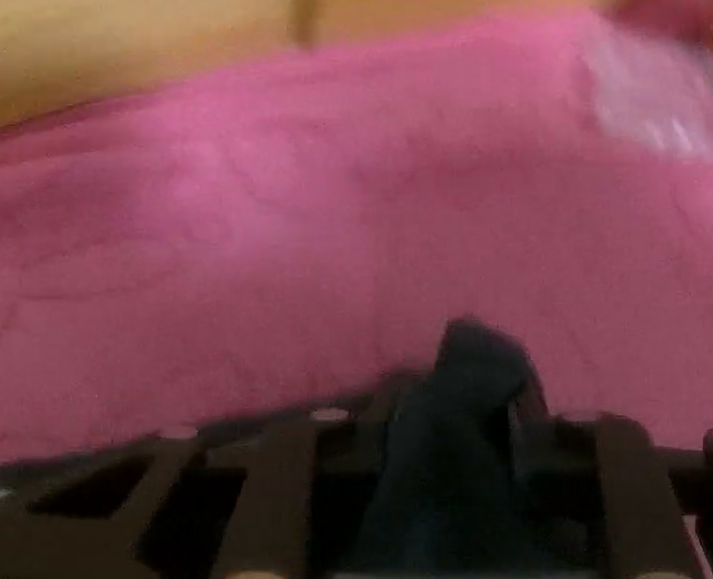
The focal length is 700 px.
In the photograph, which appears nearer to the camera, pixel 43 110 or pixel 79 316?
pixel 79 316

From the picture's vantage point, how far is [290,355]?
6.59 inches

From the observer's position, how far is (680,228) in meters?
0.211

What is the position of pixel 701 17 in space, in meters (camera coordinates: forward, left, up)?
(0.292, -0.167, 0.133)

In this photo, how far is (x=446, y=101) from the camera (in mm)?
230

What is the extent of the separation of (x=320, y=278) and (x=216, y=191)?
41mm

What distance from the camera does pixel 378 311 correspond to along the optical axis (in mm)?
178

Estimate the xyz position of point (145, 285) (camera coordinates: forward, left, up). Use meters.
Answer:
(0.173, 0.054, 0.000)

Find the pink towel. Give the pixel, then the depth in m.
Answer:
(372, 213), 0.197 m

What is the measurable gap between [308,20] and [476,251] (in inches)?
4.24

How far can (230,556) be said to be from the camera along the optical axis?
2.72 inches

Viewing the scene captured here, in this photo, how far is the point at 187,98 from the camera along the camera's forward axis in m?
0.213

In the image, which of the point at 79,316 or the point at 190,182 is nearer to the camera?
the point at 79,316

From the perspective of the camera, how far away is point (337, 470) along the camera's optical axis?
93 millimetres

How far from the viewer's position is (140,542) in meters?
0.070

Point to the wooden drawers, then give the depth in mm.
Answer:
(111,8), 197 mm

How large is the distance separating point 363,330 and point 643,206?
0.108 meters

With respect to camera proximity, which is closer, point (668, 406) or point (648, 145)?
point (668, 406)

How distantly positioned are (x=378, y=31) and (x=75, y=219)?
0.438ft
